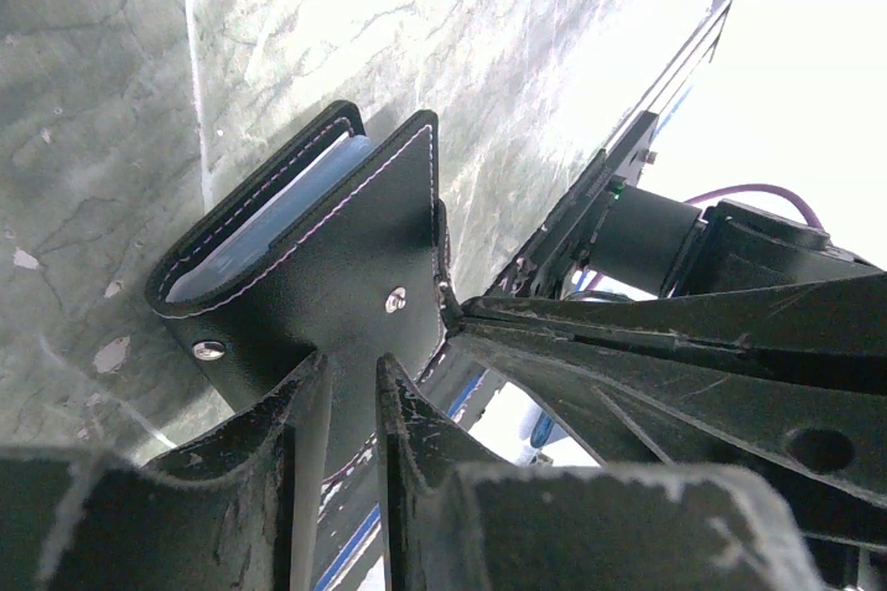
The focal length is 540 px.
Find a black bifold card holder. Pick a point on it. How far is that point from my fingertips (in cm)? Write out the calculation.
Where the fingertips would meet: pixel (350, 360), depth ~ 14.9 cm
Black bifold card holder: pixel (306, 269), depth ~ 11.9 cm
Ahead = object depth - fingertip depth = 11.9 - 14.9 = -3.0 cm
Right of the fingertips ~ -0.9 cm
Down from the fingertips ~ -2.4 cm
Straight-line distance = sqrt(ahead**2 + right**2 + down**2) = sqrt((-3.0)**2 + (-0.9)**2 + (-2.4)**2) = 3.9 cm
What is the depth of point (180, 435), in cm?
13.8
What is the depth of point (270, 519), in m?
0.077
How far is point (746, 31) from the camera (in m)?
0.495
